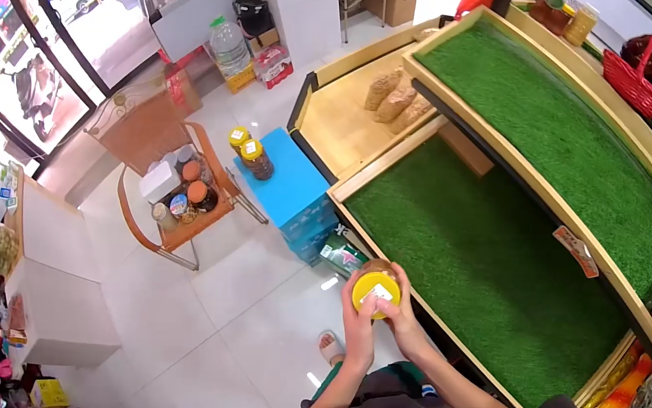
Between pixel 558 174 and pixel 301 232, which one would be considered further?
pixel 301 232

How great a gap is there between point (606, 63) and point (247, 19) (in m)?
2.10

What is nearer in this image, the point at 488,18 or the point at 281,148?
the point at 488,18

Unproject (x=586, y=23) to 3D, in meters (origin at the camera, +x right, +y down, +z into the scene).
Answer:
(0.848, -0.629, 0.620)

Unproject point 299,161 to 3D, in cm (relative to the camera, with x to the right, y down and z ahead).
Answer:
(-9.9, -15.7, 113.3)

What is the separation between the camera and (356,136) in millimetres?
1230

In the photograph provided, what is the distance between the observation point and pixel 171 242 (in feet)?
4.34

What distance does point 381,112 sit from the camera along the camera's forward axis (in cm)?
121.3

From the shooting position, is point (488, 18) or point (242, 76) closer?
point (488, 18)

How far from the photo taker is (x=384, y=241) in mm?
1000

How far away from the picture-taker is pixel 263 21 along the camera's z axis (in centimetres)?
190.6

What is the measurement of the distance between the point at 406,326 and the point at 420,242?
0.59 meters

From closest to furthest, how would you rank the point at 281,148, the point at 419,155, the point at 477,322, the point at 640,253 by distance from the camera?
the point at 640,253
the point at 477,322
the point at 419,155
the point at 281,148

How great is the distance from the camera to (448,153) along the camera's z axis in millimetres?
1020

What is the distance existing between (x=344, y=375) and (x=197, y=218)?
3.710 ft

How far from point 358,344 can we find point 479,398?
0.21 metres

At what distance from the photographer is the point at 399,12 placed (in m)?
2.32

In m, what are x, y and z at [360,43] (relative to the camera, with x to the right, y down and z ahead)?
(0.255, -1.382, 2.395)

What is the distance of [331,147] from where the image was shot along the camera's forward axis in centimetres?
119.3

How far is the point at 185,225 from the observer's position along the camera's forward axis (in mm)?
1323

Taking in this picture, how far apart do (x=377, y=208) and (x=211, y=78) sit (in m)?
2.01

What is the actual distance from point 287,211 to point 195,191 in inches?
19.62

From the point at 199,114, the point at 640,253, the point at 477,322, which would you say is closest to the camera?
the point at 640,253
